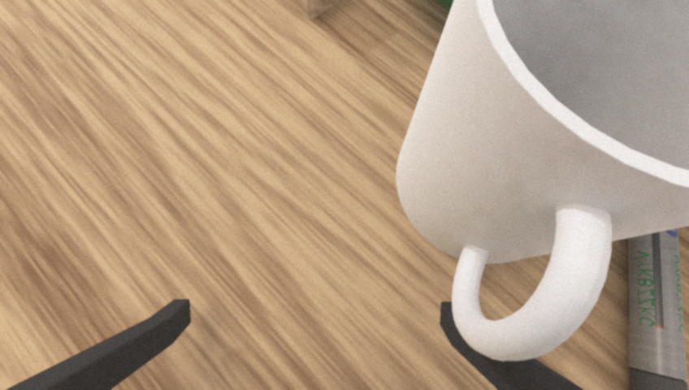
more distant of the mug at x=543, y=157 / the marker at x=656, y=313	The marker
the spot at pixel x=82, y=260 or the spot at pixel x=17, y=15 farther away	The spot at pixel x=17, y=15
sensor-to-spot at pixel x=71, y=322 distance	15.7 centimetres
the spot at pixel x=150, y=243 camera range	16.7 centimetres
